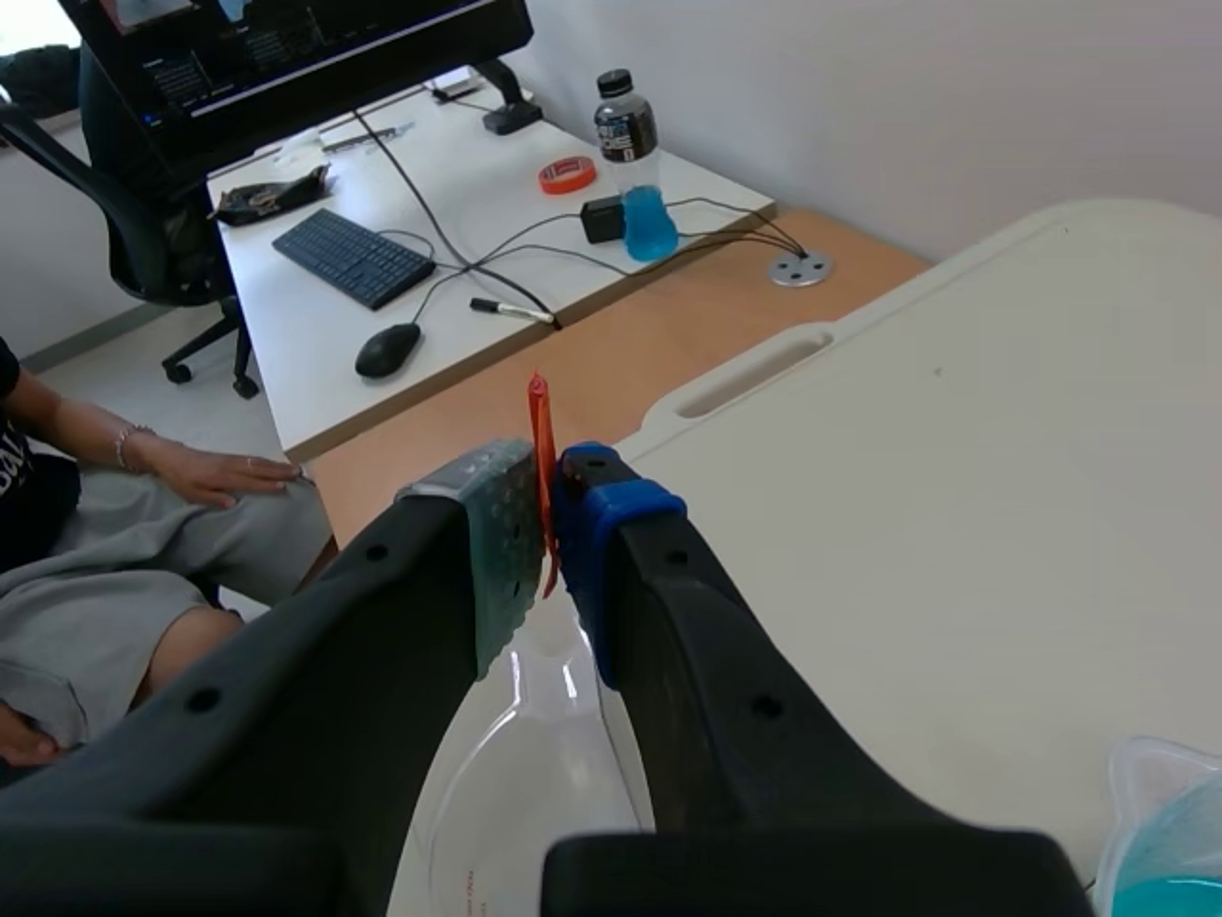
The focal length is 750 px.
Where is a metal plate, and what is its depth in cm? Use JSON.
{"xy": [791, 272], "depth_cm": 86.4}
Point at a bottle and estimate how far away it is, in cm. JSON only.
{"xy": [625, 123], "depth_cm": 82.7}
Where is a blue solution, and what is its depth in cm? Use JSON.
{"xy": [652, 237], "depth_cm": 93.2}
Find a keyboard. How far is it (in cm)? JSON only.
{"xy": [371, 268], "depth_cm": 108.0}
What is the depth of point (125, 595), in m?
0.964
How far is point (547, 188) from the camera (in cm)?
115.3
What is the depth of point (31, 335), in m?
2.627
